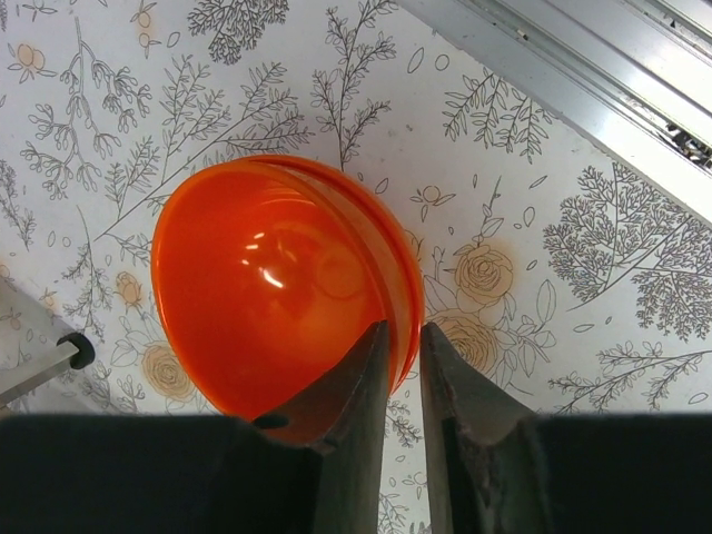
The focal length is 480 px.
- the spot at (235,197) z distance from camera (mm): 185
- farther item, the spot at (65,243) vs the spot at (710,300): spot at (65,243)
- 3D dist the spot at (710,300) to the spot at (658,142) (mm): 70
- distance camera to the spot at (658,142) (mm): 178
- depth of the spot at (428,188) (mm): 215
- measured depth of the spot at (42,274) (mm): 320
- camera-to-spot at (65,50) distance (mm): 265
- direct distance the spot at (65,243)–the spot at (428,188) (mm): 226
